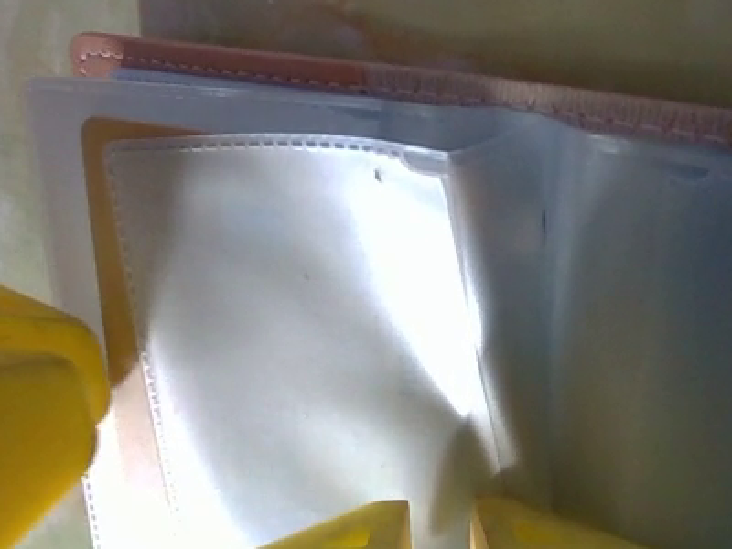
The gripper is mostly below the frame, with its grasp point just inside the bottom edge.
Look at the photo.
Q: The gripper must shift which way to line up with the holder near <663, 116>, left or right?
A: right
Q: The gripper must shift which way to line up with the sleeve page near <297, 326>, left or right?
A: left
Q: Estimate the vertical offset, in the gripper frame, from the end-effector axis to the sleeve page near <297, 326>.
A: 2.5 centimetres up
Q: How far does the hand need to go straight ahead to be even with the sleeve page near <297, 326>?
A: around 1.1 centimetres
